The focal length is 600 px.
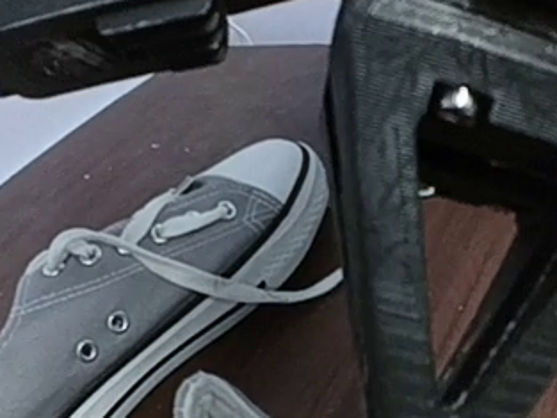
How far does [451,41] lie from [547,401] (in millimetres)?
170

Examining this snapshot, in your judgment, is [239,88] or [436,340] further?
[239,88]

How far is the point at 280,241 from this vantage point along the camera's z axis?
11.02 inches

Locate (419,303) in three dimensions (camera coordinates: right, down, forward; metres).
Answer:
(0.021, 0.014, 0.086)

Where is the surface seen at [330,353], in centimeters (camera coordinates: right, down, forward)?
(2.1, 6.1, 24.8)

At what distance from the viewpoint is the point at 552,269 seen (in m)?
0.088

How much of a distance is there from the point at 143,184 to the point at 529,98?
365 millimetres

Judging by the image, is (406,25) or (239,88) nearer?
(406,25)

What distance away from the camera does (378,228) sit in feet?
0.278

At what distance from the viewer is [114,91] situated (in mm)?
604

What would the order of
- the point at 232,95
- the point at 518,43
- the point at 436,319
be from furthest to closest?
the point at 232,95 > the point at 436,319 > the point at 518,43

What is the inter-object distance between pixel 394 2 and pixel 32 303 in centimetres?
19.0

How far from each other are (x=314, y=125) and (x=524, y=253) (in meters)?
0.346

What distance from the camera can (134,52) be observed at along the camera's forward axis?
10.9 centimetres

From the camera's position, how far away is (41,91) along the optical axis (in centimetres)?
12.3

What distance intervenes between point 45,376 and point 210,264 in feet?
0.280

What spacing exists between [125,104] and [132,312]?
0.383 m

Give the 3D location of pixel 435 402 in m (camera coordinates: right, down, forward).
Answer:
(0.024, 0.030, 0.087)

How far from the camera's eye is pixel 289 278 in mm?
294

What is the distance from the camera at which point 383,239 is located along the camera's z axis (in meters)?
0.085

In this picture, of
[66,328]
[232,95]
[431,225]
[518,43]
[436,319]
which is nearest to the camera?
[518,43]

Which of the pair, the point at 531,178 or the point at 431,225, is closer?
the point at 531,178

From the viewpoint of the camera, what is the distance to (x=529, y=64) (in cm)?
8.0
